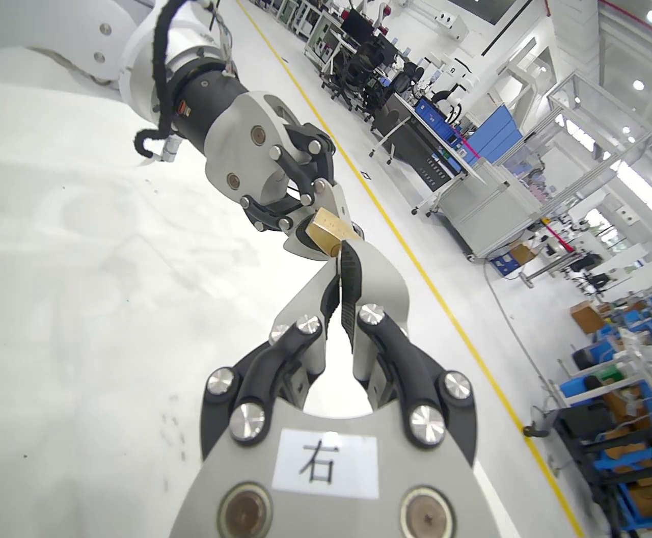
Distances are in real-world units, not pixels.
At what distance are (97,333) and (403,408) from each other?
29.2 centimetres

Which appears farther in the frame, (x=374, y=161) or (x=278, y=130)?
(x=374, y=161)

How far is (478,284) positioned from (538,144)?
5.607 feet

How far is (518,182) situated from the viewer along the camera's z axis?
2.537m

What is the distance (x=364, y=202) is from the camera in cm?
237.1

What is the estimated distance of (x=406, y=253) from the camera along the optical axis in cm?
216.2

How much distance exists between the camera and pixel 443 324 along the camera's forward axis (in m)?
1.785

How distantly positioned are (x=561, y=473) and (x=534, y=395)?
537 millimetres

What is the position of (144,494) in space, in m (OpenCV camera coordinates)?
(-0.146, 0.187, 0.173)

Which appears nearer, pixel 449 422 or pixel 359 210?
pixel 449 422

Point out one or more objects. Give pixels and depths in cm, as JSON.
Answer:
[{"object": "small brass lock", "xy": [329, 230], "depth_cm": 15.2}]

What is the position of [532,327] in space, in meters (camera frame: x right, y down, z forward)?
(2.260, 0.750, 2.614)

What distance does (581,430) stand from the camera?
141.2 cm

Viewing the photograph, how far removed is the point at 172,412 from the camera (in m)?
0.215

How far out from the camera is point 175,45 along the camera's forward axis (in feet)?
0.471

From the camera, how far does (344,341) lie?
0.365 meters

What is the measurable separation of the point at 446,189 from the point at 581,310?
3198 mm

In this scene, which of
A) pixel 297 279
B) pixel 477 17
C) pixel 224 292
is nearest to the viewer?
pixel 224 292
